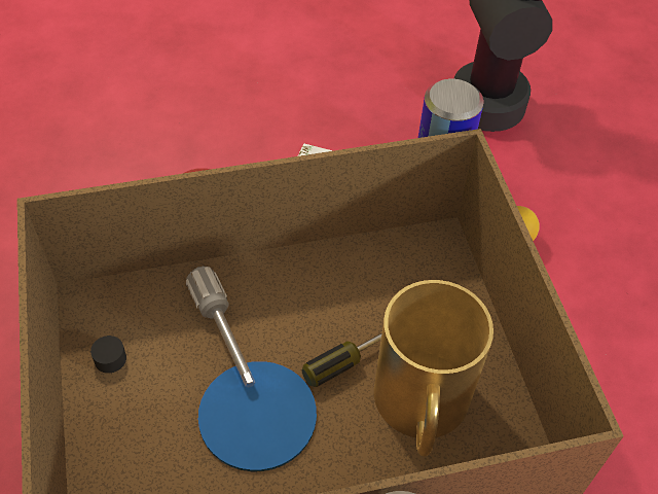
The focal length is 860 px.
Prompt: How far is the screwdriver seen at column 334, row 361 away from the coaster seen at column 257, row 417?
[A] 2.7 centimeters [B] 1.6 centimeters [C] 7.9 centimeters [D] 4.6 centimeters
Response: [C] 7.9 centimeters

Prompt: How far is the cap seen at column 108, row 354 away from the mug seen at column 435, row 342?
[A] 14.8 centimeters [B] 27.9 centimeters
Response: [B] 27.9 centimeters

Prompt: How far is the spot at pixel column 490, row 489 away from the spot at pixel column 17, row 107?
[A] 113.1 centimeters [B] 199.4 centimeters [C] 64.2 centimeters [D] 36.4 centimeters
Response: [C] 64.2 centimeters

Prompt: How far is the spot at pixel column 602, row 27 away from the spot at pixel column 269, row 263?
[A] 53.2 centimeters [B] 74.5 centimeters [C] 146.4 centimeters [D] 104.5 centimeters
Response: [A] 53.2 centimeters

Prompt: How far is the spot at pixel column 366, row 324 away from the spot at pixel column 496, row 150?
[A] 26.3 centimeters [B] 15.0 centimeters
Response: [A] 26.3 centimeters

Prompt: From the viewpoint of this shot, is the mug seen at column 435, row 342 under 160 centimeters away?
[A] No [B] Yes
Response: [B] Yes

